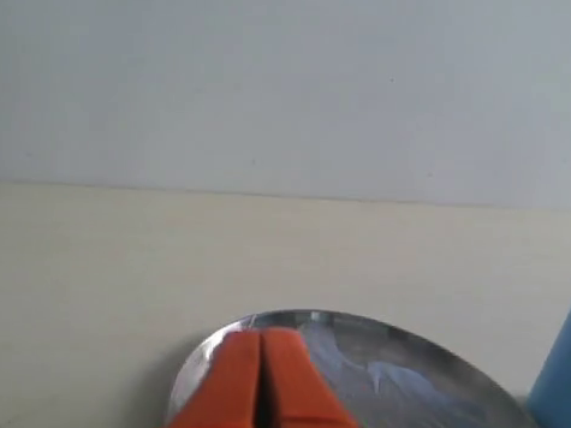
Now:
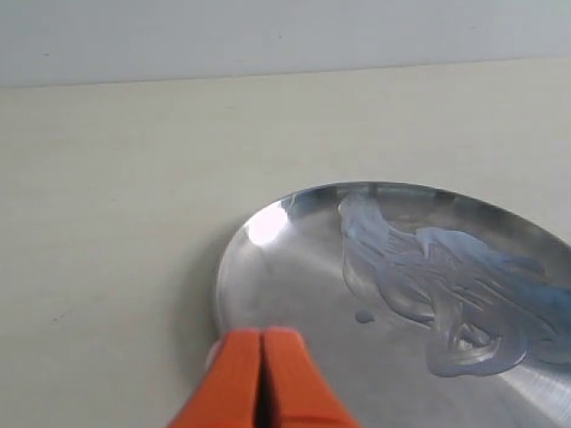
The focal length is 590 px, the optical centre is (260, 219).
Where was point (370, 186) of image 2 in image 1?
[328, 316]
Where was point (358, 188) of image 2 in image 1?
[316, 316]
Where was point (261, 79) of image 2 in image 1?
[232, 200]
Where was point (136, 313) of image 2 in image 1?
[84, 425]
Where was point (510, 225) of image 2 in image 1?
[456, 368]
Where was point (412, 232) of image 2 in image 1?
[364, 365]
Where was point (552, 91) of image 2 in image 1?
[498, 242]
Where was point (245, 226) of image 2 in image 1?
[204, 344]
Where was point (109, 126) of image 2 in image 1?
[81, 230]
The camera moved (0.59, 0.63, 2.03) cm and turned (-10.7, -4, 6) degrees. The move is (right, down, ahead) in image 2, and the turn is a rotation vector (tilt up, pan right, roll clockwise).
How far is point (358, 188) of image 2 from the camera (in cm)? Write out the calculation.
In image 1: (316, 316)
Lens distortion: small
Corrected for the turn = (316, 316) rotated by (10.7, 4, -6) degrees = (361, 197)
Disparity in y = 197 - 188 = 9 px, too small to triangulate
Estimated depth ≈ 46.8 cm
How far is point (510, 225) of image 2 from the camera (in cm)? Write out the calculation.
In image 1: (456, 368)
Lens distortion: small
Corrected for the turn = (456, 368) rotated by (10.7, 4, -6) degrees = (506, 234)
Disparity in y = 234 - 225 = 9 px, too small to triangulate
Estimated depth ≈ 44.1 cm
